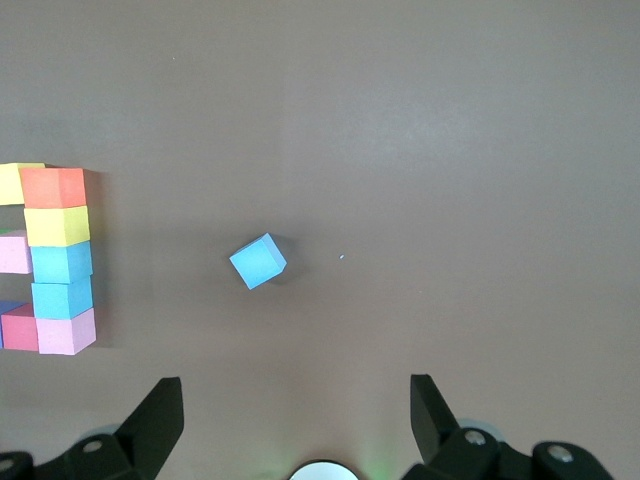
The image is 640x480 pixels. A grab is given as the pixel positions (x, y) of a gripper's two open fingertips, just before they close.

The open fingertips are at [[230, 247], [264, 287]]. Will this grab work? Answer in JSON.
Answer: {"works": true}

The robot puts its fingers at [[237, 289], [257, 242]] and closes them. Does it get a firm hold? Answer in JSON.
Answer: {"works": false, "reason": "finger_hits_object"}

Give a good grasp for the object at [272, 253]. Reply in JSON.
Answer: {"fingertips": [[245, 235], [274, 282]]}

